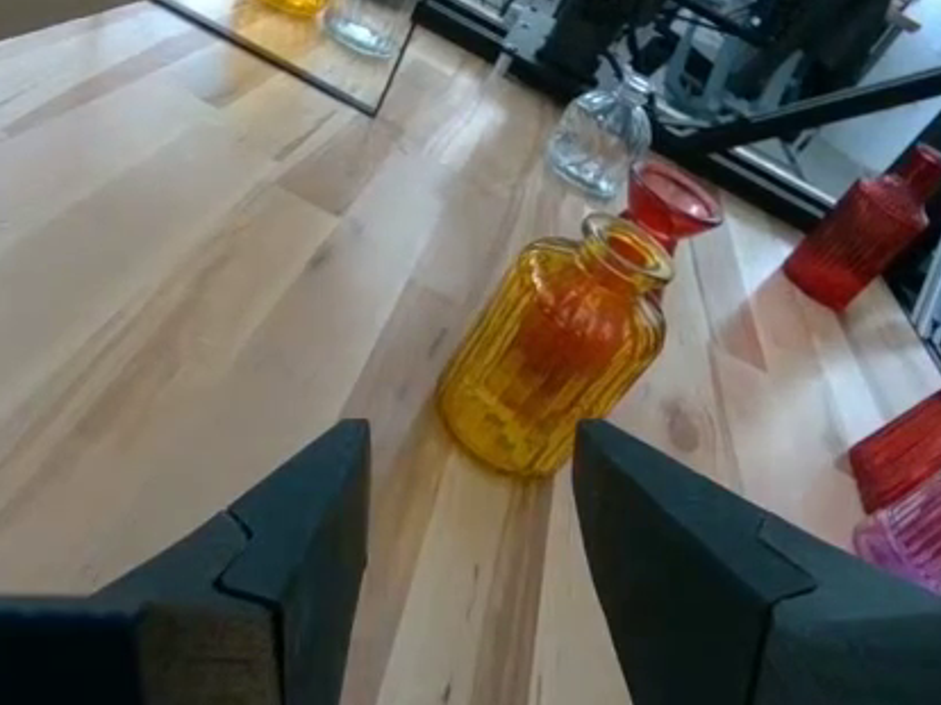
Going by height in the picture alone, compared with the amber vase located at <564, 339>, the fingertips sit lower.
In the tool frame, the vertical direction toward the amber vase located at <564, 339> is down.
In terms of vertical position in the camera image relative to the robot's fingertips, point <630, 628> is further down.
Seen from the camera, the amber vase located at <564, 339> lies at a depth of 249 millimetres.
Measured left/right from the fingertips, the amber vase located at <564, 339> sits 39 millimetres right.
